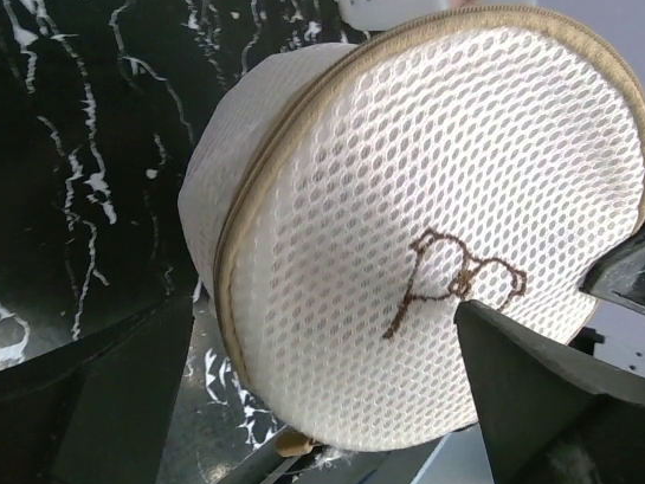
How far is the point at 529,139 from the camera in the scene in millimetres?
142

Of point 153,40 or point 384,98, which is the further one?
point 153,40

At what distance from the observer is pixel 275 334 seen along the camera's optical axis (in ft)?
0.437

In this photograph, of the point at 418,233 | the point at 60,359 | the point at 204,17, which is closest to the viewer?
the point at 60,359

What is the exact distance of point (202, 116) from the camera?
28.4 cm

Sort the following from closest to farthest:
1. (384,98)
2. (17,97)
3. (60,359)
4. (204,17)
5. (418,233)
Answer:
(60,359) < (384,98) < (418,233) < (17,97) < (204,17)

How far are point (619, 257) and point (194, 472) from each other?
10.11 inches

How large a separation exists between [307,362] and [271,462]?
0.756ft

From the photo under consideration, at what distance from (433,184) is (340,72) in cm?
4.3

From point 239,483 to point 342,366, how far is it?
0.213m

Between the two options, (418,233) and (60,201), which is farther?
(60,201)

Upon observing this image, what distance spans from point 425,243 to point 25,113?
18.9 cm

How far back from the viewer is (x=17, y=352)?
8.12 inches

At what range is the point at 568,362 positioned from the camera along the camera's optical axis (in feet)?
0.298

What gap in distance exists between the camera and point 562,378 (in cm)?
8.3

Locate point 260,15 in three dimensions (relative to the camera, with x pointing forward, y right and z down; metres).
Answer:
(0.322, -0.043, -0.157)

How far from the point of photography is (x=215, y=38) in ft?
0.960

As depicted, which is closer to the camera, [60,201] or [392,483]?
[60,201]

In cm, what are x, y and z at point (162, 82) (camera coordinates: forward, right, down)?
(26.3, -9.1, -9.1)

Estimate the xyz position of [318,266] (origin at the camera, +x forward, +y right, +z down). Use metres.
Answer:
(0.130, -0.001, 0.007)

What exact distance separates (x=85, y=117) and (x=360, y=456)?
34.8cm

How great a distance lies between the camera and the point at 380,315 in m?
0.145

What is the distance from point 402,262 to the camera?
0.140 metres
